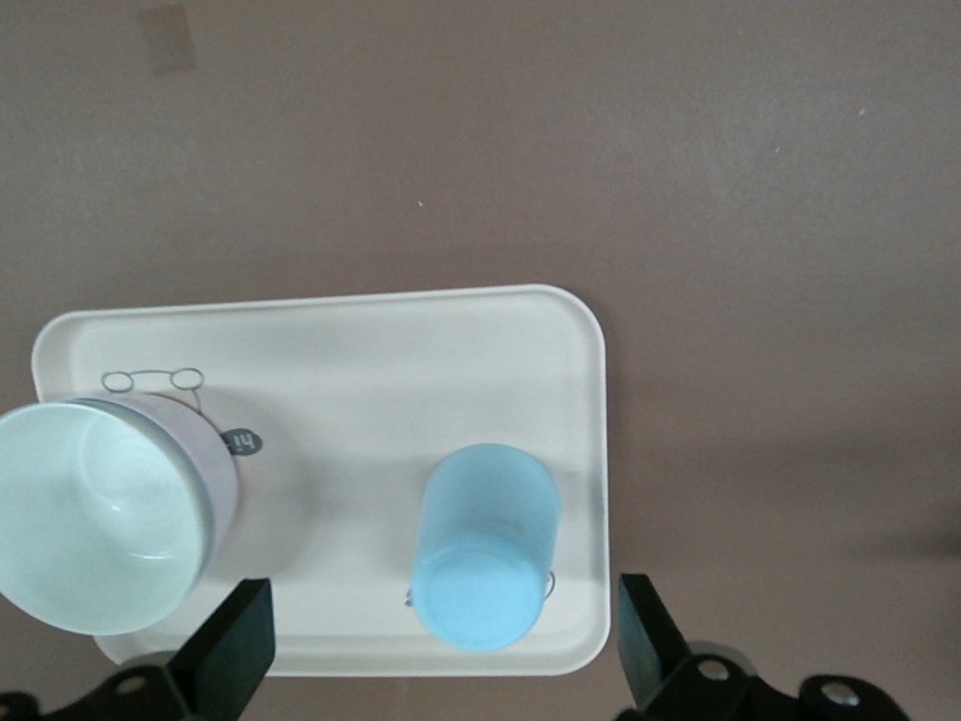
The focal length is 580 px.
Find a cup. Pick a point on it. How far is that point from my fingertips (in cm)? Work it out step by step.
Where the fingertips would meet: pixel (448, 587), depth ≈ 16.4 cm
Cup: pixel (484, 550), depth ≈ 22.7 cm
Forward = object depth - fingertip depth = 22.7 - 16.4 = 6.3 cm
Right of the fingertips ≈ 1.0 cm
Down from the fingertips ≈ 0.9 cm
Total distance = √(forward² + right² + down²) = √(6.3² + 1.0² + 0.9²) = 6.4 cm
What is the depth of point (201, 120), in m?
0.288
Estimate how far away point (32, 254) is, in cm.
31.0
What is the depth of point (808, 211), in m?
0.276
